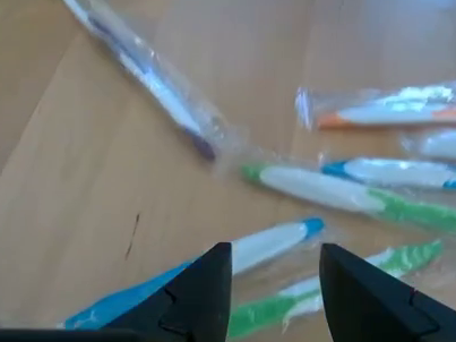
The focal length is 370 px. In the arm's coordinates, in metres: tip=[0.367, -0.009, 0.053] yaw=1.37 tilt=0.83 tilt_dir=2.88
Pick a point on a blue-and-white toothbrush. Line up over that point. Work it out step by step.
Blue-and-white toothbrush: pixel (260, 247)
Spot straight below the gripper: (257, 295)
Error right in the image ≈ 0.002 m
Error up in the image ≈ 0.021 m
Image right, in the arm's axes = (cos(yaw), sin(yaw)) = (cos(1.37), sin(1.37)) = (0.199, 0.980)
Image up, in the arm's axes = (-sin(yaw), cos(yaw)) = (-0.980, 0.199)
Move = error right · image right + error up · image up = 0.002 · (0.199, 0.980) + 0.021 · (-0.980, 0.199) = (-0.020, 0.006) m
New position = tip + move = (0.367, -0.009) + (-0.020, 0.006) = (0.347, -0.003) m
Distance to move = √((-0.020)² + 0.006²) = 0.021 m
Already lined up (within 0.02 m)? 0.021 ≥ 0.02, so no
